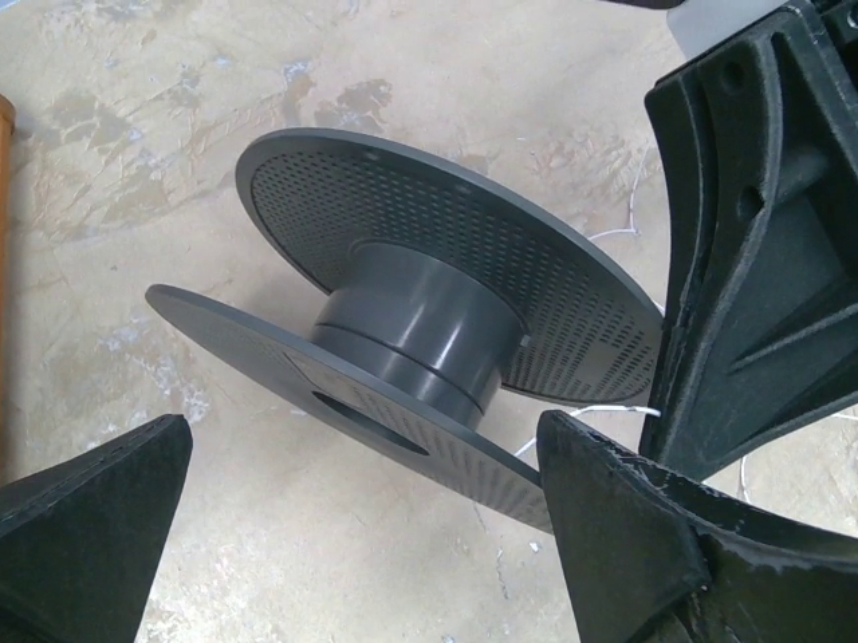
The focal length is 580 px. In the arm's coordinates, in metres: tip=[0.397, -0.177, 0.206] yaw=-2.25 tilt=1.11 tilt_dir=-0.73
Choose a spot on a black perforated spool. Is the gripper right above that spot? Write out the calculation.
Black perforated spool: at (339, 188)
Going straight down, the gripper lands at: (343, 462)
Offset right in the picture: about -0.008 m
Offset up in the picture: about 0.083 m
Picture right, in the arm's axes = (cos(yaw), sin(yaw)) = (cos(-2.25), sin(-2.25)) = (-0.628, -0.778)
Picture up, in the arm's axes = (-sin(yaw), cos(yaw)) = (0.778, -0.628)
Move = offset right * picture right + offset up * picture up = -0.008 * (-0.628, -0.778) + 0.083 * (0.778, -0.628) = (0.070, -0.046) m
Goal = tip + move = (0.397, -0.177) + (0.070, -0.046) = (0.467, -0.223) m
Distance to move = sqrt(0.070^2 + (-0.046)^2) = 0.084 m
Lined up (within 0.02 m)? 0.084 >= 0.02, so no
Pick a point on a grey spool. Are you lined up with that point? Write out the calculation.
Grey spool: at (481, 302)
Going straight down, the gripper lands at: (343, 462)
Offset right in the picture: about 0.044 m
Offset up in the picture: about 0.049 m
Picture right, in the arm's axes = (cos(yaw), sin(yaw)) = (cos(-2.25), sin(-2.25)) = (-0.628, -0.778)
Picture up, in the arm's axes = (-sin(yaw), cos(yaw)) = (0.778, -0.628)
Move = offset right * picture right + offset up * picture up = 0.044 * (-0.628, -0.778) + 0.049 * (0.778, -0.628) = (0.010, -0.065) m
Goal = tip + move = (0.397, -0.177) + (0.010, -0.065) = (0.407, -0.242) m
Distance to move = sqrt(0.010^2 + (-0.065)^2) = 0.066 m
Lined up (within 0.02 m)? 0.066 >= 0.02, so no
